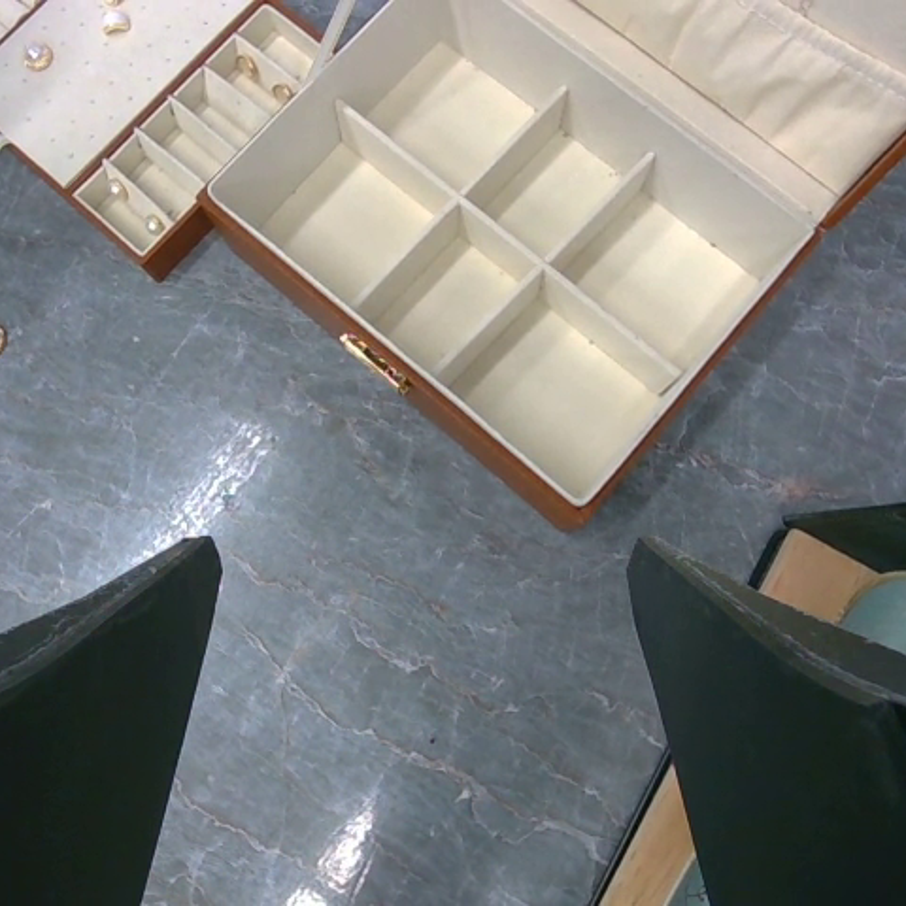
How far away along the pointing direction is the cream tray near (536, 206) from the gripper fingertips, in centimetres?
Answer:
About 27.1 centimetres
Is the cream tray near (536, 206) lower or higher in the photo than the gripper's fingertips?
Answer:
Higher
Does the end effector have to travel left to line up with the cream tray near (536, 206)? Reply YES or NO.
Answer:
NO
